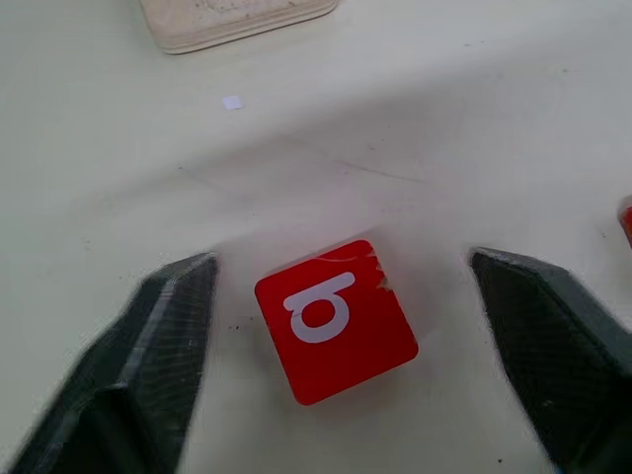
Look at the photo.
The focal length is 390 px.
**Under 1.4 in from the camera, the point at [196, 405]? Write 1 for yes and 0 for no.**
0

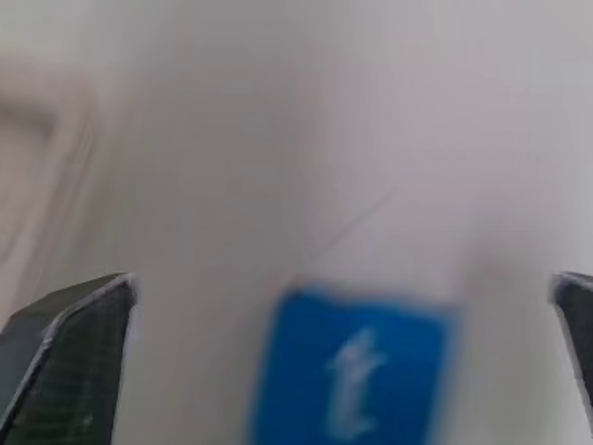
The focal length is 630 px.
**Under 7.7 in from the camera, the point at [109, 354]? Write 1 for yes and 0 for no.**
1

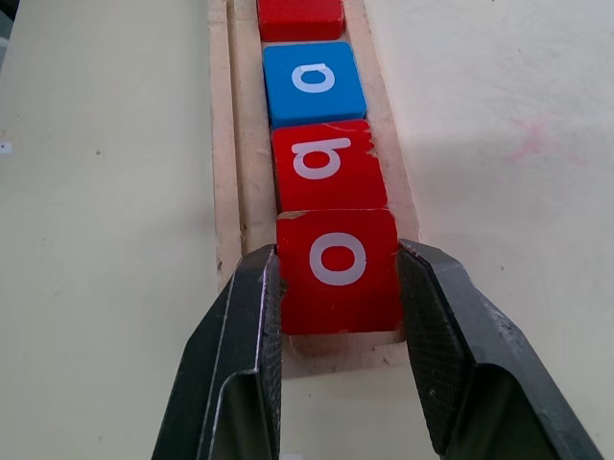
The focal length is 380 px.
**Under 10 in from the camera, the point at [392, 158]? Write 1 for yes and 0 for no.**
1

